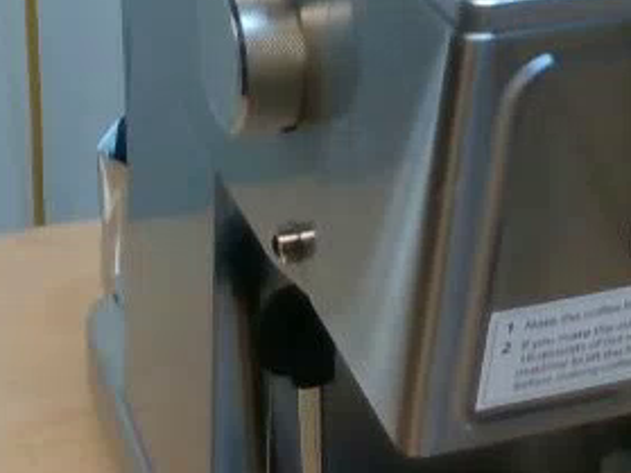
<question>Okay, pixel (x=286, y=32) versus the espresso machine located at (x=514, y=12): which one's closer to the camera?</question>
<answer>The espresso machine located at (x=514, y=12).</answer>
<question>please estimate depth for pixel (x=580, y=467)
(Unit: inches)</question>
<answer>Around 18.7 inches.</answer>
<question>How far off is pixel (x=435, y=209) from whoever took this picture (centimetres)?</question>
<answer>Around 24.5 centimetres.</answer>
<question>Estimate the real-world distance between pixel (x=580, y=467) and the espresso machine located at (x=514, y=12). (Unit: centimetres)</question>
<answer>Around 28.4 centimetres.</answer>
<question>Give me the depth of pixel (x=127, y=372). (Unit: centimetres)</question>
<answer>Around 52.2 centimetres.</answer>
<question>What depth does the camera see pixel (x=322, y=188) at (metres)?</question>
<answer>Around 0.297 metres.</answer>
